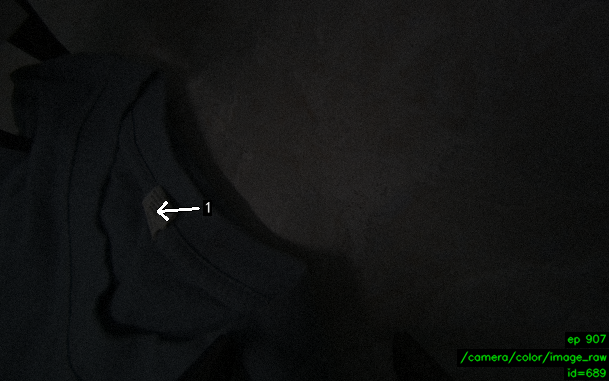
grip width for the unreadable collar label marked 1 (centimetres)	1.5
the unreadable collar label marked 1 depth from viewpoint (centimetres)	10.8
